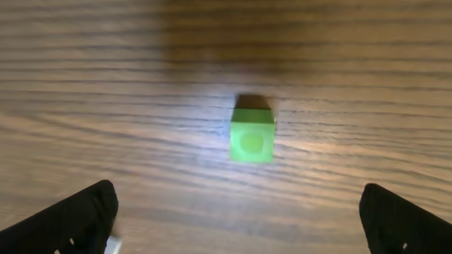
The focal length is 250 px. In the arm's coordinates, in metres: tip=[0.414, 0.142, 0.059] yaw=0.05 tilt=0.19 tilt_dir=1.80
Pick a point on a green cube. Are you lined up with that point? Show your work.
Green cube: pixel (252, 136)
Going straight down, the gripper lands at: (241, 144)
Gap right in the image ≈ 0.005 m
Gap up in the image ≈ 0.005 m
Image right, in the arm's axes = (cos(yaw), sin(yaw)) = (cos(0.05), sin(0.05)) = (0.999, 0.050)
Image up, in the arm's axes = (-sin(yaw), cos(yaw)) = (-0.050, 0.999)
Move = gap right · image right + gap up · image up = 0.005 · (0.999, 0.050) + 0.005 · (-0.050, 0.999) = (0.005, 0.005) m
Target = tip + move = (0.414, 0.142) + (0.005, 0.005) = (0.419, 0.147) m
Length of the move = √(0.005² + 0.005²) = 0.007 m
Lined up (within 0.02 m)? 0.007 < 0.02, so yes
